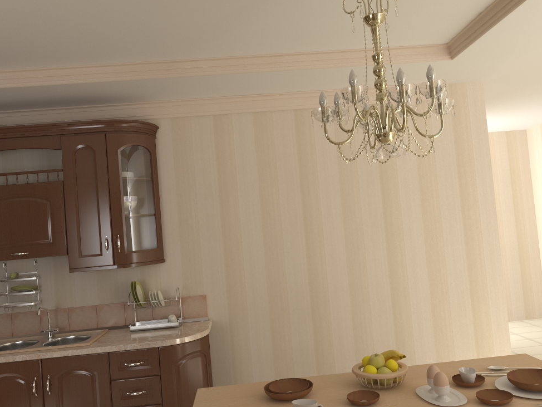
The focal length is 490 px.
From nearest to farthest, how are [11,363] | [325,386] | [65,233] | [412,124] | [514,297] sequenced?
[325,386], [11,363], [65,233], [412,124], [514,297]

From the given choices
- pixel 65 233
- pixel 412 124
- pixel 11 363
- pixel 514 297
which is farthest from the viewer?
pixel 514 297

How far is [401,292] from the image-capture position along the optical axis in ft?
12.4

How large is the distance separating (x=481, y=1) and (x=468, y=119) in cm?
138

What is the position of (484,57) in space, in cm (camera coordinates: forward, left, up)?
(332, -144, 98)

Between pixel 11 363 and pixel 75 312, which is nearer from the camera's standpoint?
pixel 11 363

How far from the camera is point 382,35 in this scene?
10.0 ft

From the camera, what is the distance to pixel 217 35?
2839 mm

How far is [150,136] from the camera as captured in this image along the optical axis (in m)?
3.62

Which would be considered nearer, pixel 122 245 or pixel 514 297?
pixel 122 245

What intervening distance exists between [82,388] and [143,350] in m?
0.43

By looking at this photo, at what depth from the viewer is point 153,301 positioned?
3.47m

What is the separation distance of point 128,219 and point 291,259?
1235 millimetres

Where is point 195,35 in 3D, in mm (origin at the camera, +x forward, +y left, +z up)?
(2805, 431, 954)

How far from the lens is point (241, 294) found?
3716 millimetres

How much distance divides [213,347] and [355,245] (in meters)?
1.32

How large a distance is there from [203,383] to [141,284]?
900 mm

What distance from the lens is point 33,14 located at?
7.85 ft

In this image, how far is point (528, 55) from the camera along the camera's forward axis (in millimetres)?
3365

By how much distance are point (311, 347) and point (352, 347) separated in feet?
1.03

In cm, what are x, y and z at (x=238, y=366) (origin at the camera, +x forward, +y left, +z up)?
(369, 24, -121)

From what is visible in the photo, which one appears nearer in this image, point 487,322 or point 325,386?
point 325,386

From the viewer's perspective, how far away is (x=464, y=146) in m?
3.89
